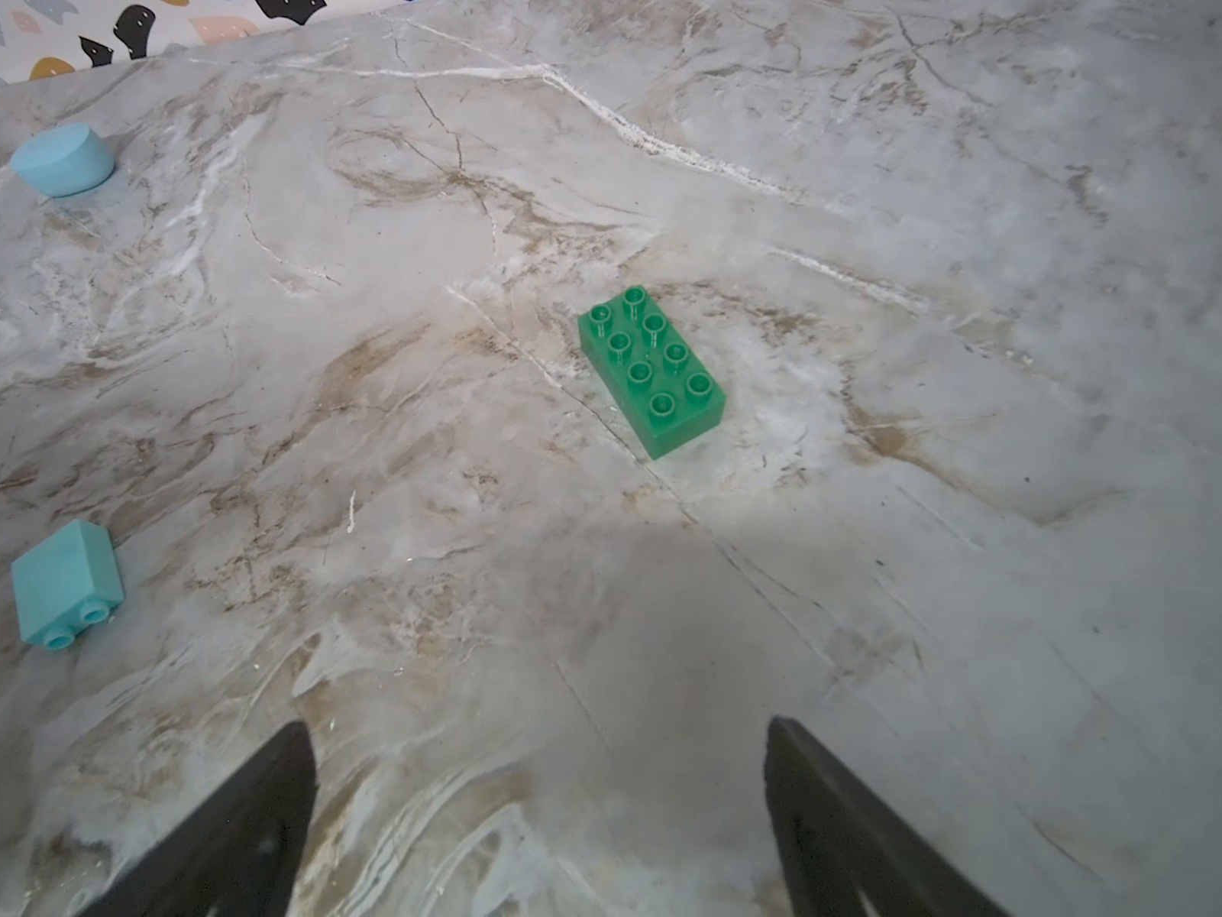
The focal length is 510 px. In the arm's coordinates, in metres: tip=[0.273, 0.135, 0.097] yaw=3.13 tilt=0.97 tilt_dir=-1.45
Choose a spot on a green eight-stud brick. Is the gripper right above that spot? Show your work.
Green eight-stud brick: at (667, 393)
Spot straight below the gripper: (593, 751)
Error right in the image ~ 0.035 m
Error up in the image ~ 0.110 m
Image right, in the arm's axes = (cos(yaw), sin(yaw)) = (cos(3.13), sin(3.13)) = (-1.000, 0.012)
Image up, in the arm's axes = (-sin(yaw), cos(yaw)) = (-0.012, -1.000)
Move = error right * image right + error up * image up = 0.035 * (-1.000, 0.012) + 0.110 * (-0.012, -1.000) = (-0.036, -0.110) m
New position = tip + move = (0.273, 0.135) + (-0.036, -0.110) = (0.237, 0.025) m
Distance to move = sqrt((-0.036)**2 + (-0.110)**2) = 0.116 m
Lined up (within 0.02 m)? 0.116 >= 0.02, so no
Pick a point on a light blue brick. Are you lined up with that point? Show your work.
Light blue brick: at (66, 575)
Spot straight below the gripper: (593, 751)
Error right in the image ~ -0.215 m
Error up in the image ~ 0.059 m
Image right, in the arm's axes = (cos(yaw), sin(yaw)) = (cos(3.13), sin(3.13)) = (-1.000, 0.012)
Image up, in the arm's axes = (-sin(yaw), cos(yaw)) = (-0.012, -1.000)
Move = error right * image right + error up * image up = -0.215 * (-1.000, 0.012) + 0.059 * (-0.012, -1.000) = (0.214, -0.062) m
New position = tip + move = (0.273, 0.135) + (0.214, -0.062) = (0.487, 0.073) m
Distance to move = sqrt(0.214**2 + (-0.062)**2) = 0.223 m
Lined up (within 0.02 m)? 0.223 >= 0.02, so no
